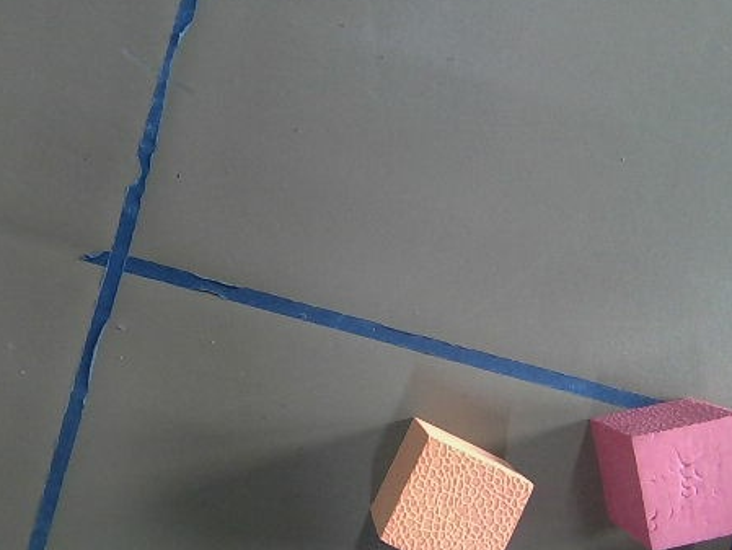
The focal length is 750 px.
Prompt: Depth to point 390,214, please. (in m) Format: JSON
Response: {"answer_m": 0.446}

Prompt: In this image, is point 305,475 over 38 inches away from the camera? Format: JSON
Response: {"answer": false}

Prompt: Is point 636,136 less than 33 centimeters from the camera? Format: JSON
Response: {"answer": false}

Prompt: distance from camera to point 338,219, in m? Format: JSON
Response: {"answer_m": 0.444}

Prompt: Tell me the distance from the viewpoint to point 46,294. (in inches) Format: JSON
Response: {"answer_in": 16.8}

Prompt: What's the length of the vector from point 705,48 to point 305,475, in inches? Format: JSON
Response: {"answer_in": 13.6}

